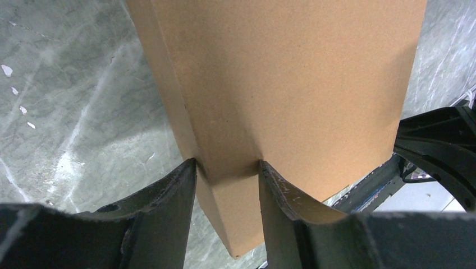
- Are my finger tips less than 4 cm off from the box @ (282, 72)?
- No
